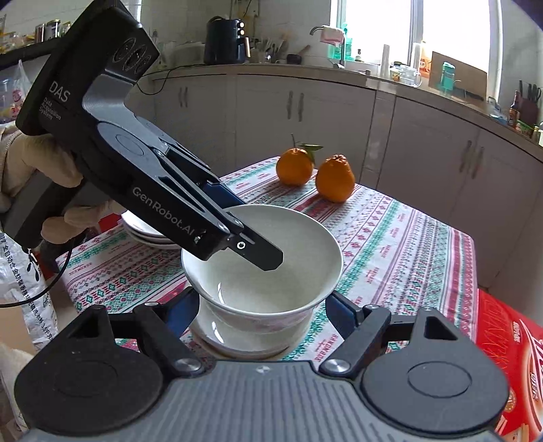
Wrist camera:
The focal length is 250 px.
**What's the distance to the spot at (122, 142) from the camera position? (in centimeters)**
The estimated depth of the spot at (122, 142) from the camera is 9.9 centimeters.

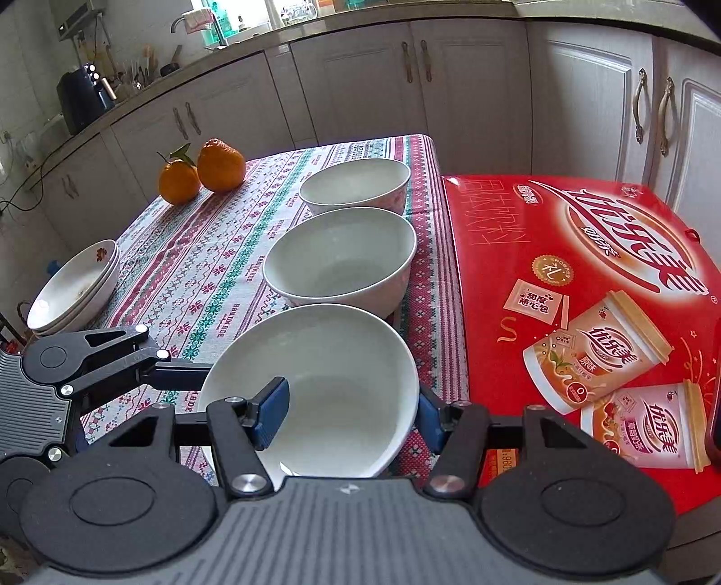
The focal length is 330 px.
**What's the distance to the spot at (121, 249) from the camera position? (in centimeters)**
The estimated depth of the spot at (121, 249) from the camera is 48.0 centimeters.

